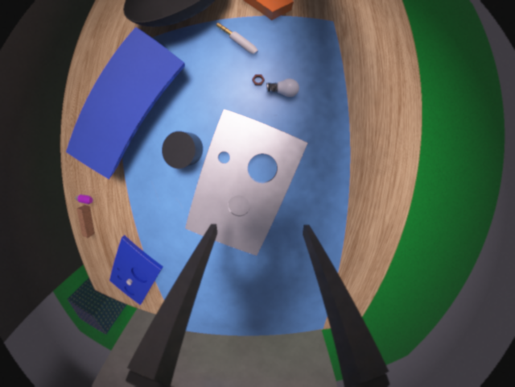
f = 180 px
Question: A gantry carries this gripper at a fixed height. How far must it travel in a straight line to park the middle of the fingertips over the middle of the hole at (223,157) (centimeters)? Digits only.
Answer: 6.7

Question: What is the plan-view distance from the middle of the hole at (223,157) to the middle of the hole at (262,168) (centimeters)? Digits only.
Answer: 4.5

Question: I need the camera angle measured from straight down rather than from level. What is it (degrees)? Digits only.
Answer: 15

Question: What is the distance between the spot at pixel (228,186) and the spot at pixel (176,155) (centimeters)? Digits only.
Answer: 6.9

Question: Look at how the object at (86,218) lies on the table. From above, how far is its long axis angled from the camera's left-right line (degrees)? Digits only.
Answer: 82

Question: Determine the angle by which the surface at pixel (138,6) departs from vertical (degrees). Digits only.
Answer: 31

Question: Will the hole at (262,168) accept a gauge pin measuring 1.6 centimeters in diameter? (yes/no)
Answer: yes

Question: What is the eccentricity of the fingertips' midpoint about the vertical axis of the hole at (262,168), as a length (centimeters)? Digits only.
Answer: 4.1

